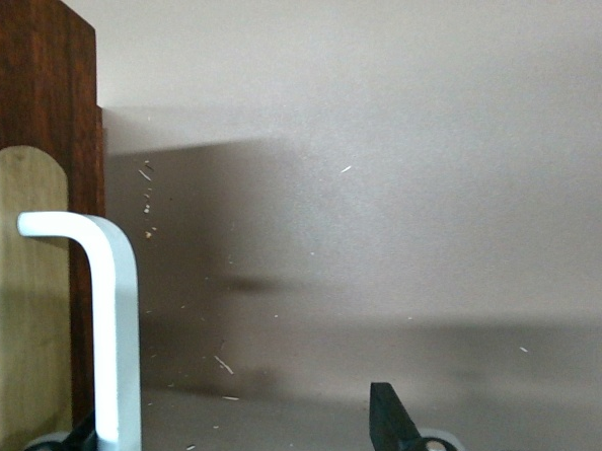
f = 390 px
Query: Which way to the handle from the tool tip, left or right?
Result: left
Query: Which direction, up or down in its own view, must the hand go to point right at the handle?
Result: up
